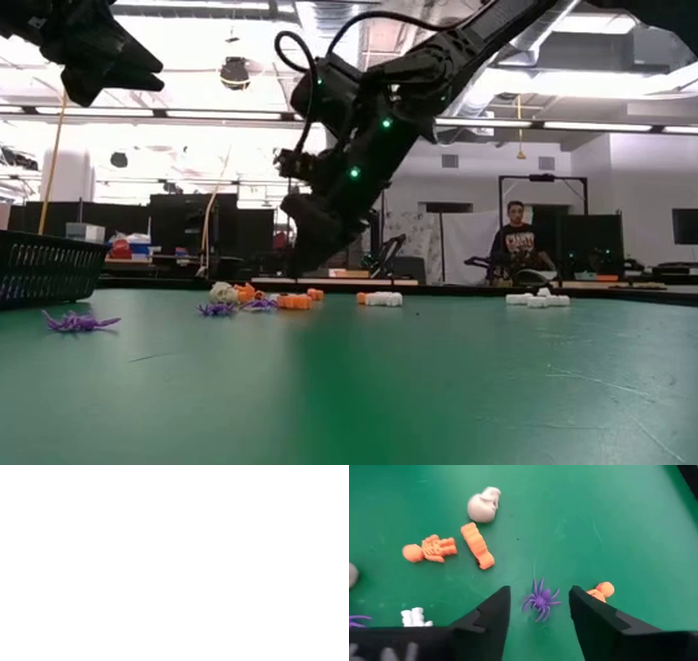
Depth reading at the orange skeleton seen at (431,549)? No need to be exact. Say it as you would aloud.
one hundred thirty-one millimetres
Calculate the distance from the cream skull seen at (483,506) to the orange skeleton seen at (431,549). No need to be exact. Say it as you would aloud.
fifty-two millimetres
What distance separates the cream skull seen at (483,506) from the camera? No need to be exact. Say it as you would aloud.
one hundred thirty-nine millimetres
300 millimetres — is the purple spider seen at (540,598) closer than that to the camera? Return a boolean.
true
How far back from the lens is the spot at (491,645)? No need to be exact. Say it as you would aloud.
sixty-five millimetres
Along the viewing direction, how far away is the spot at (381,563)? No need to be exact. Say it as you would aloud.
one hundred thirty-three millimetres
